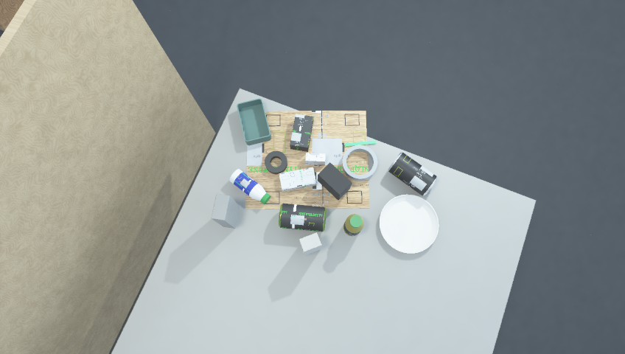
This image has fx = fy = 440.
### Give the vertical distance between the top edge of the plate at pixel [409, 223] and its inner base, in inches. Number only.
0.6

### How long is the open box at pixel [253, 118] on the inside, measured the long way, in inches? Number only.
4.5

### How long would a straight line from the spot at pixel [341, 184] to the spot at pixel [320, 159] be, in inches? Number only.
3.9

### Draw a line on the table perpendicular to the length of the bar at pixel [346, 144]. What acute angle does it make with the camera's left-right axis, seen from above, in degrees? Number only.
84

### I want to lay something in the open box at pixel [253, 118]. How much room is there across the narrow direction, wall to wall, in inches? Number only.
2.7

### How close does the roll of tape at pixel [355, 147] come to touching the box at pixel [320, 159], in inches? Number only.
1.9

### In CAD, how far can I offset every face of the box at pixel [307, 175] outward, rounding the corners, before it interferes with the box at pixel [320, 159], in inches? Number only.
0.5

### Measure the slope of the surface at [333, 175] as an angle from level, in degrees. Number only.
0

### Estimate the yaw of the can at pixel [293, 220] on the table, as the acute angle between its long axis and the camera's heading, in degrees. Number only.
84

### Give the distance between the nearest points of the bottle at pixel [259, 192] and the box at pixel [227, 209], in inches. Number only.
1.5

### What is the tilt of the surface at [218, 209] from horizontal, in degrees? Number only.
0

